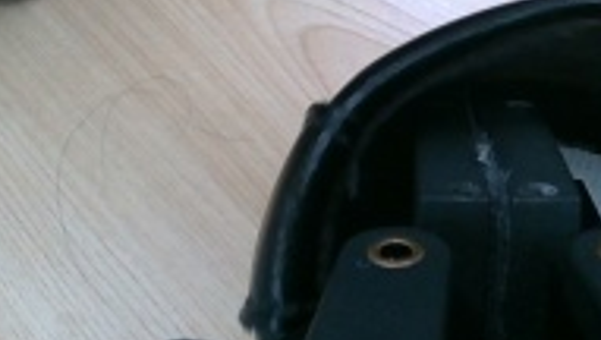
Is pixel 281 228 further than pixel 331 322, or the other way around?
pixel 281 228

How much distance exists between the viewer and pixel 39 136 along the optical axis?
0.703 feet

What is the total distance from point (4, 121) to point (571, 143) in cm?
16.5

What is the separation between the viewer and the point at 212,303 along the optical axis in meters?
0.180

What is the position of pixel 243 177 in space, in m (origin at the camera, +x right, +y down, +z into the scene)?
(-0.014, 0.002, 0.185)

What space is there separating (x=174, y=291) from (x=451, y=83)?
0.348 feet

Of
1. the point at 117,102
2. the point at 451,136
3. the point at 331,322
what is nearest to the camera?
the point at 331,322

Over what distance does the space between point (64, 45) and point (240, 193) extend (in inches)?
3.13

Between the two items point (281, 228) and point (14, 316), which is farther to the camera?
point (14, 316)

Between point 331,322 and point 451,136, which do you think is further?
point 451,136

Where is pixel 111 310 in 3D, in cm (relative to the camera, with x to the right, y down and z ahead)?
(-4.7, 3.6, 19.1)

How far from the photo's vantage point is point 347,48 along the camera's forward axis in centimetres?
18.1

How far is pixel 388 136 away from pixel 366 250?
3.1 centimetres

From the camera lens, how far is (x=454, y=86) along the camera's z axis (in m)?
0.107

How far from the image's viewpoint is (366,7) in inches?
7.17

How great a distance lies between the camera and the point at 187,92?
0.198 meters

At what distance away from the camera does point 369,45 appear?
0.588 feet

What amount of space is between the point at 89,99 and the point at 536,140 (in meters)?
0.152

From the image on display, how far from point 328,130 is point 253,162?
9.2 centimetres

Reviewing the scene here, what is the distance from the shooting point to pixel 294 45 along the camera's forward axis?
18.8cm

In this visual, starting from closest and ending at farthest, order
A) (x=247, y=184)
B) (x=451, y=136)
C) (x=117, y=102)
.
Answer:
1. (x=451, y=136)
2. (x=247, y=184)
3. (x=117, y=102)

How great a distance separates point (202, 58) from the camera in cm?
19.9

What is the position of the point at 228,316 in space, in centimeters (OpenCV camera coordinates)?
(-1.7, 3.6, 17.7)
